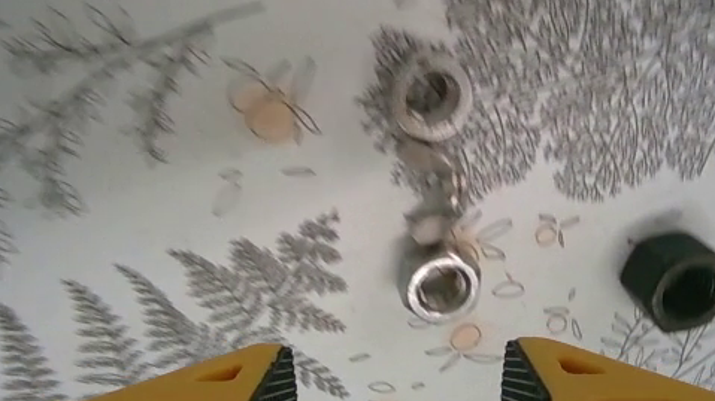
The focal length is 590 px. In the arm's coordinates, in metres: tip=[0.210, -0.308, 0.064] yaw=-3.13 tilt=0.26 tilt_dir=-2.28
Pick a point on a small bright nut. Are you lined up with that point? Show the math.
Small bright nut: pixel (438, 283)
Where the gripper would land: (359, 239)
Error right in the picture ≈ 0.019 m
Error up in the picture ≈ -0.011 m
Picture right, in the arm's axes = (cos(yaw), sin(yaw)) = (cos(-3.13), sin(-3.13)) = (-1.000, -0.012)
Picture up, in the arm's axes = (-sin(yaw), cos(yaw)) = (0.012, -1.000)
Move = error right * picture right + error up * picture up = 0.019 * (-1.000, -0.012) + (-0.011) * (0.012, -1.000) = (-0.019, 0.011) m
Target = tip + move = (0.210, -0.308) + (-0.019, 0.011) = (0.191, -0.297) m
Length of the move = sqrt((-0.019)^2 + 0.011^2) = 0.022 m
Lined up (within 0.02 m)? 0.022 >= 0.02, so no
